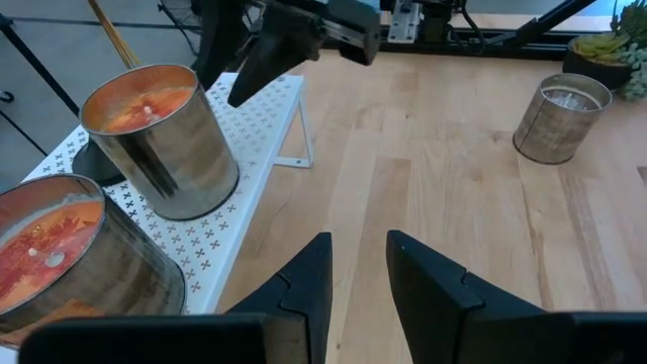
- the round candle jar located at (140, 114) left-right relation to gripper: left
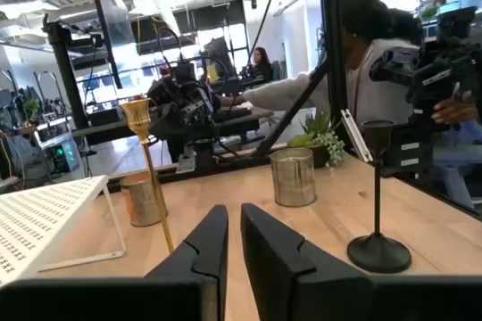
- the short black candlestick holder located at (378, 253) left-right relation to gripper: right
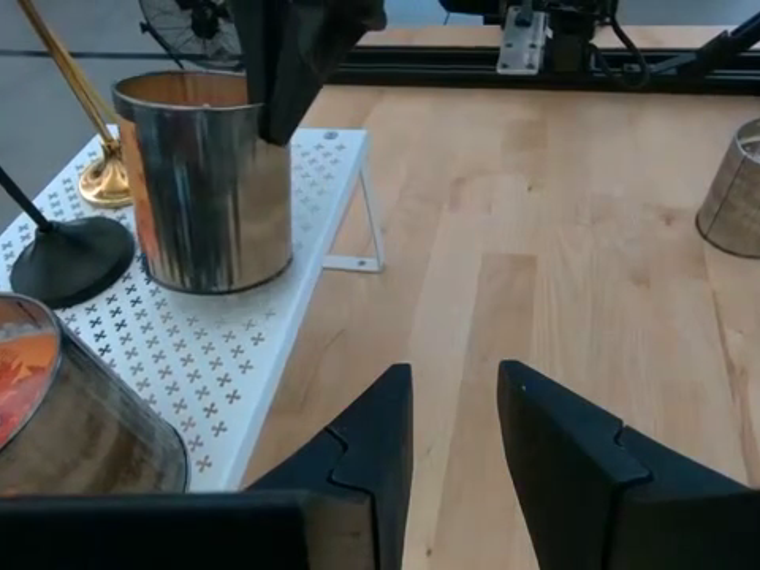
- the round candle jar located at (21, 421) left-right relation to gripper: left
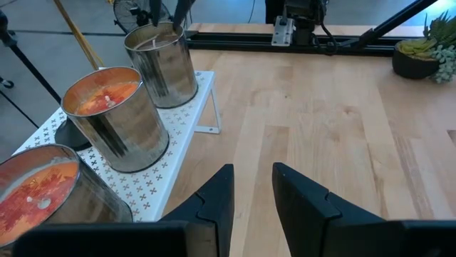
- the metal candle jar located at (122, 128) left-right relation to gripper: left
